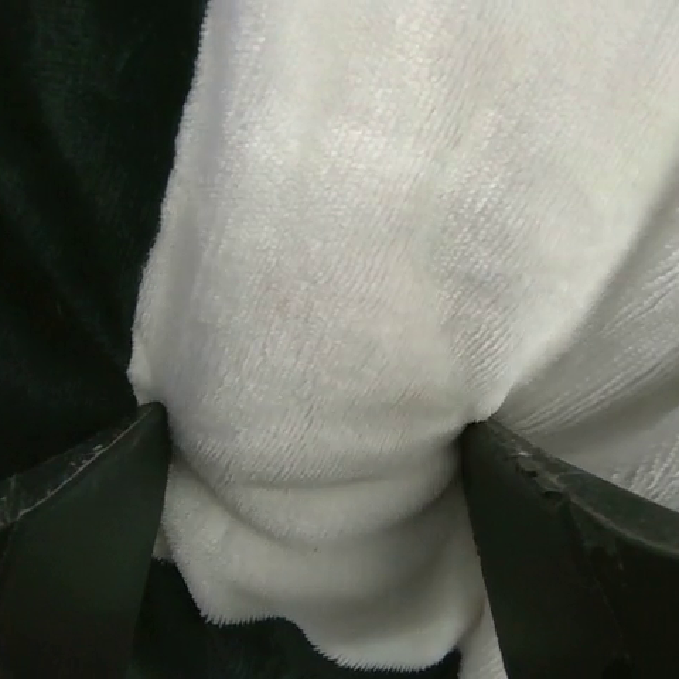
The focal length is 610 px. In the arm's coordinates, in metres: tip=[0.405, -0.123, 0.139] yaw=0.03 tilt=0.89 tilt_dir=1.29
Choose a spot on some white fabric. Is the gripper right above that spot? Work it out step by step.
White fabric: pixel (550, 215)
Spot straight below the gripper: (311, 418)
Error right in the image: about 0.032 m
Error up in the image: about 0.045 m
Image right, in the arm's axes = (cos(yaw), sin(yaw)) = (cos(0.03), sin(0.03)) = (1.000, 0.030)
Image up, in the arm's axes = (-sin(yaw), cos(yaw)) = (-0.030, 1.000)
Move = error right * image right + error up * image up = 0.032 * (1.000, 0.030) + 0.045 * (-0.030, 1.000) = (0.031, 0.046) m
New position = tip + move = (0.405, -0.123) + (0.031, 0.046) = (0.436, -0.077) m
Distance to move = sqrt(0.031^2 + 0.046^2) = 0.055 m
Lined up (within 0.02 m)? 0.055 >= 0.02, so no
